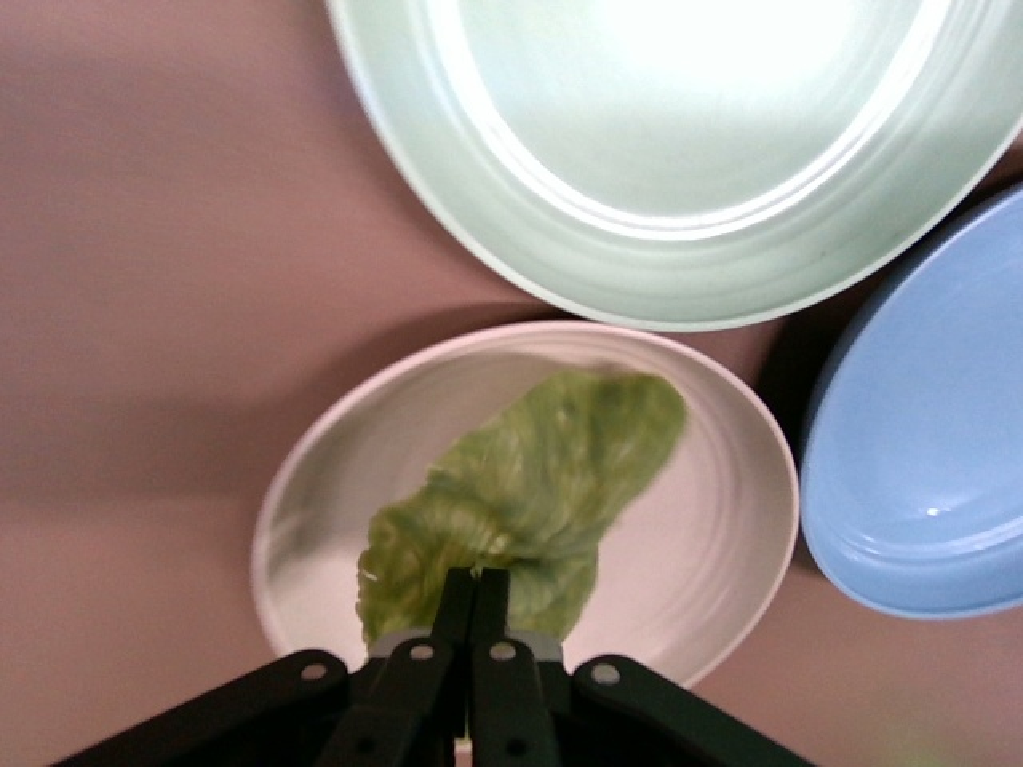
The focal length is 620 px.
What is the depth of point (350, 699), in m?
0.111
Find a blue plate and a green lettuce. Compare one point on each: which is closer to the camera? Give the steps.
Blue plate: at (915, 435), depth ~ 25.1 cm
Green lettuce: at (523, 496), depth ~ 16.0 cm
Depths: 16.0 < 25.1
Closer to the camera: green lettuce
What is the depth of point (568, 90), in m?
0.168
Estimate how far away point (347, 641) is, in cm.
23.5
